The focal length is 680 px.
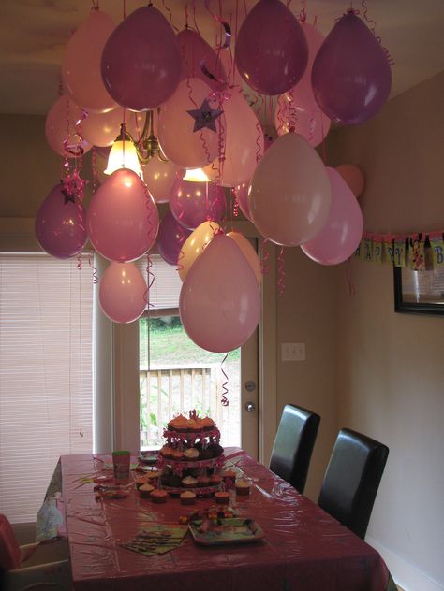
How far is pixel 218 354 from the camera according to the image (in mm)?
4059

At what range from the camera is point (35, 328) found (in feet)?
12.8

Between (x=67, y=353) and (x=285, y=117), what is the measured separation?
2.29 m

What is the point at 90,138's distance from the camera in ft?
7.61

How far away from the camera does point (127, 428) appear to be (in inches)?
154

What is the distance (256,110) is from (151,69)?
2.14 m

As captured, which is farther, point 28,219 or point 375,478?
point 28,219

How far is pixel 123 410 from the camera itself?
12.8 ft

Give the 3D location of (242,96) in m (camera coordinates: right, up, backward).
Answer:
(0.06, 0.59, -2.04)

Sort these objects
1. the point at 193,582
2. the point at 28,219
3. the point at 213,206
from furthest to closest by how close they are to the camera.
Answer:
the point at 28,219
the point at 213,206
the point at 193,582

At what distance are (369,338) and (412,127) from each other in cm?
117

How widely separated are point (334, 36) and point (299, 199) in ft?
1.45

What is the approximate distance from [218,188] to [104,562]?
1.20m

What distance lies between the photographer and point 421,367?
3320mm

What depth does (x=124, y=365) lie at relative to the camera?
3934 mm

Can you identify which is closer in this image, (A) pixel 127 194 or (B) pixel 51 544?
(A) pixel 127 194

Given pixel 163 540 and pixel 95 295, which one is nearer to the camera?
pixel 163 540

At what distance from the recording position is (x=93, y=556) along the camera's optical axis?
1.94 meters

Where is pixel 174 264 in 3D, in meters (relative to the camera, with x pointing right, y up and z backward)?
(-0.19, 0.13, -2.75)

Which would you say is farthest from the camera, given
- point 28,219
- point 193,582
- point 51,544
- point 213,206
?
point 28,219

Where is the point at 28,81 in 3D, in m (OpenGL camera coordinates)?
(-0.92, 1.02, -3.26)

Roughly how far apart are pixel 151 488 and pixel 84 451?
1.49 meters

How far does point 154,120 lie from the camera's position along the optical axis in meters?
2.50
